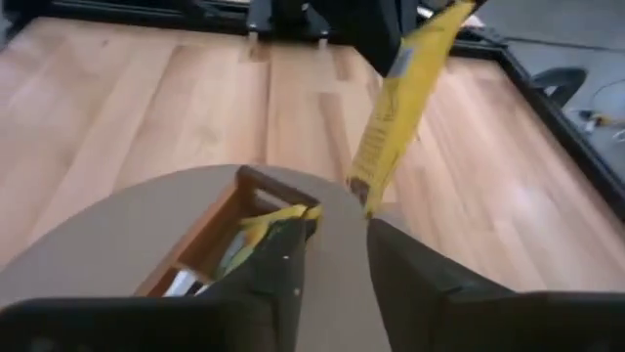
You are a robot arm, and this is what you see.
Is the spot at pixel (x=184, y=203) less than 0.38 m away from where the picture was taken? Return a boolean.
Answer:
True
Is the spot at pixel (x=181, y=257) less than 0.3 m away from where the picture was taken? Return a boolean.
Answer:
True
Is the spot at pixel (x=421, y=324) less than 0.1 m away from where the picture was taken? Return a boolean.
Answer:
True
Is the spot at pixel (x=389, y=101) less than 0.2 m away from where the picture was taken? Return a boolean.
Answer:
True
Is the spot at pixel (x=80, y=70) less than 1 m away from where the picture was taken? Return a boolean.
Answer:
True
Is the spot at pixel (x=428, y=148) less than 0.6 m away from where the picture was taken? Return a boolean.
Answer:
True
